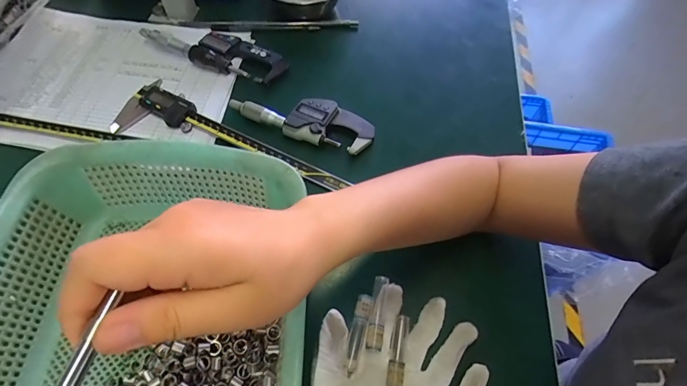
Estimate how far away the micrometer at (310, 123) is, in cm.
41.2
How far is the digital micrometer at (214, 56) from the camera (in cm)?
46.1
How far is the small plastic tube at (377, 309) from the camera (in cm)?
31.1
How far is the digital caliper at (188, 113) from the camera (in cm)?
39.6
